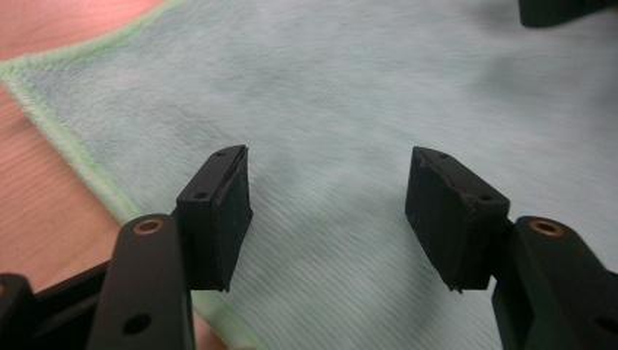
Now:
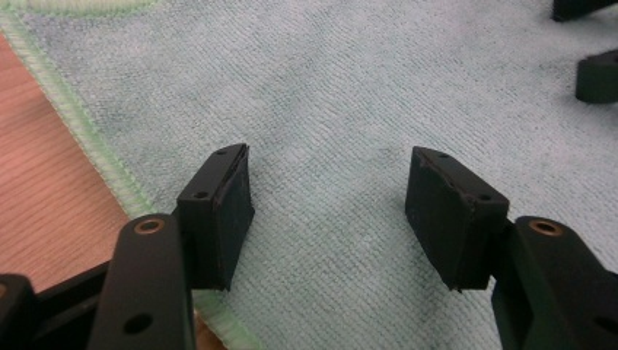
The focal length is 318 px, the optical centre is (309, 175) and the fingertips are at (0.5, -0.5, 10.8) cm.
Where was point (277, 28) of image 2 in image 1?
[250, 38]
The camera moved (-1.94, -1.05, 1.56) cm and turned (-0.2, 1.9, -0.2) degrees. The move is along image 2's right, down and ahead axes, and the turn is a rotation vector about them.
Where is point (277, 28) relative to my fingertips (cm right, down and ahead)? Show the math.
Match in image 1: (250, 38)
Lens distortion: small
Without the rotation = (250, 38) rotated by (0.2, -1.9, 0.2) degrees = (239, 36)
Disparity in x = 239 - 277 = -38 px
Pixels from centre = 239 - 309 = -70 px
Depth = (focal length * move right - pixels from centre * move ahead) / disparity = (318 * (-1.94) - (-70) * 1.56) / (-38) = (-616.92 - (-109.2)) / (-38) = -507.72 / (-38) = 13.4 cm
Right of the camera = (x - centre x) * depth / focal length = (277 - 309) * 13.4 / 318 = -1.3 cm
Down from the camera = (y - centre y) * depth / focal length = (28 - 175) * 13.4 / 318 = -6.2 cm
Offset = (right, down, depth) - fingertips = (-1.3, -6.2, 13.4) - (0.5, -0.5, 10.8) = (-1.8, -5.7, 2.6) cm
Would the fingertips close on that exact spot? no
